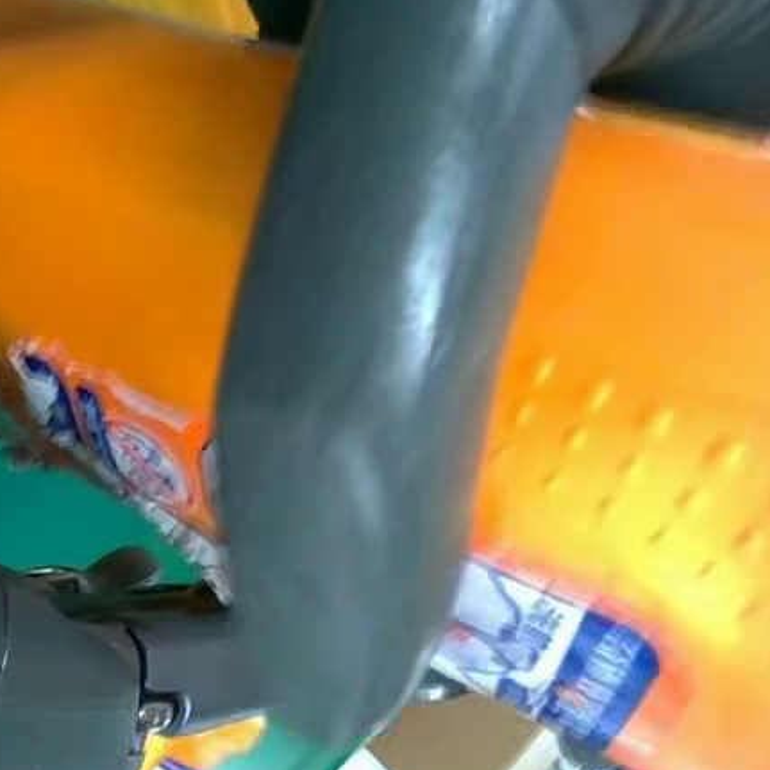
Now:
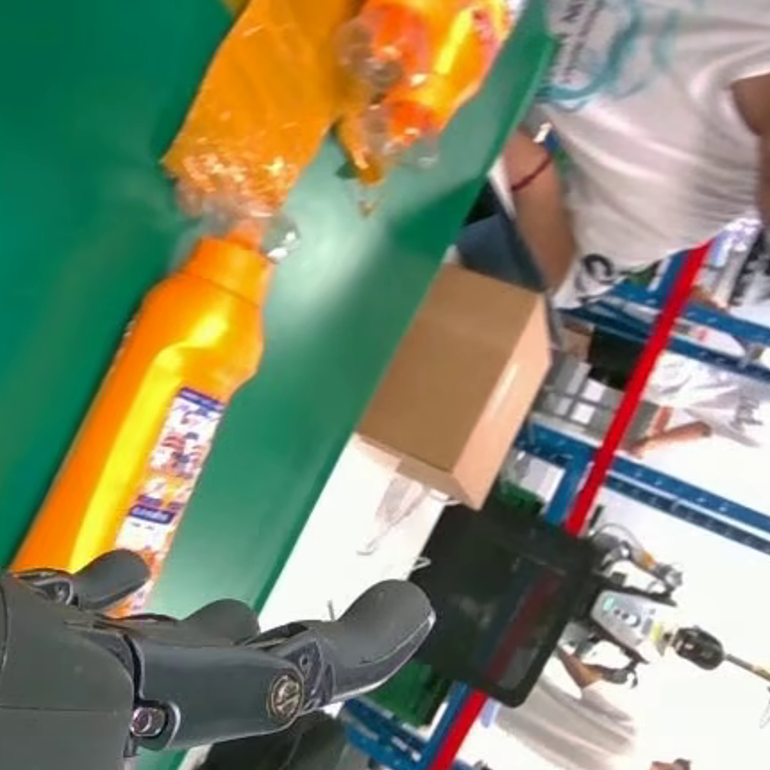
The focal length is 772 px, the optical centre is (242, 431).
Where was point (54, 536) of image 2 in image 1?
out of view
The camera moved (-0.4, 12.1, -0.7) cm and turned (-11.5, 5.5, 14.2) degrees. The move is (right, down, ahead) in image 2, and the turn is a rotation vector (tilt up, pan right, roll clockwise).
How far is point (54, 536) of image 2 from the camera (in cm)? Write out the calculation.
Same point in image 1: out of view, so can't triangulate
Depth by eye ≈ 41.7 cm
